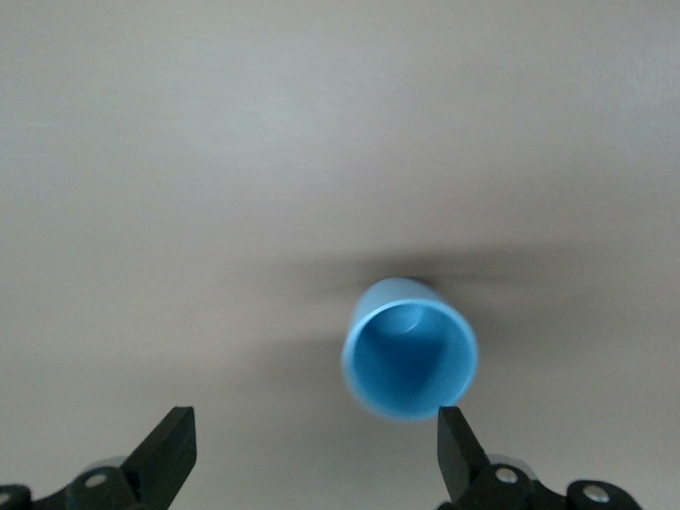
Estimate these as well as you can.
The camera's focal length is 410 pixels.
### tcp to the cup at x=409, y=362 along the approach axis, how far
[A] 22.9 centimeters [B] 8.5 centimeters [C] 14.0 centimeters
C

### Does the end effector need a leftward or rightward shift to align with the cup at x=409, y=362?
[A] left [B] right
B

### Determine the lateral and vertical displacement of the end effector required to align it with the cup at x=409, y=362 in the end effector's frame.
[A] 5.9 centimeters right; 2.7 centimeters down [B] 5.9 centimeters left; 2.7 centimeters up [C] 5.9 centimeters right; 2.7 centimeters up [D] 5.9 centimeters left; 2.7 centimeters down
A

